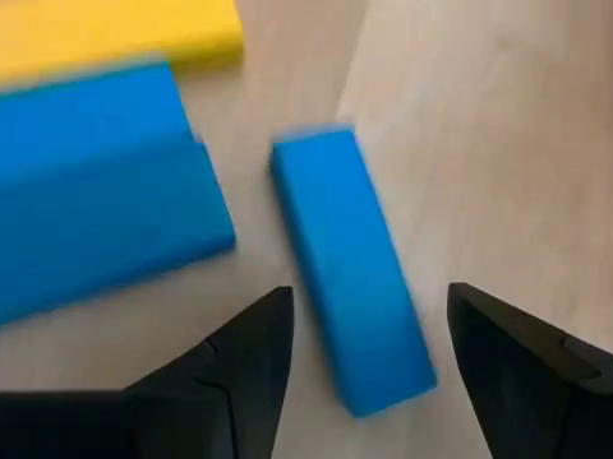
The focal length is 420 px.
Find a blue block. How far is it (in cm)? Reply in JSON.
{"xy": [333, 217], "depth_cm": 11.1}
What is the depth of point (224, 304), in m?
0.113
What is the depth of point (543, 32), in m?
0.159
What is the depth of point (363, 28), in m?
0.141
